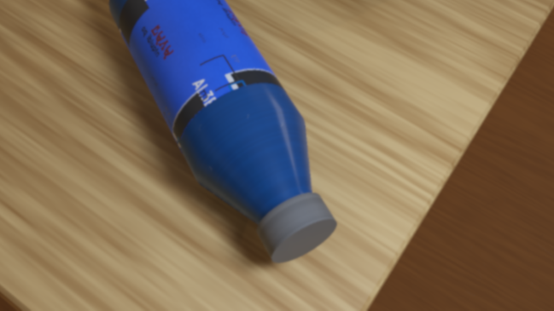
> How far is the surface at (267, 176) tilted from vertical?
62°
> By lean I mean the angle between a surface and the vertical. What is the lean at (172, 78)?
43°
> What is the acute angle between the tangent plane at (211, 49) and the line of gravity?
90°
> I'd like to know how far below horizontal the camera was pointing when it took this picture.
58°
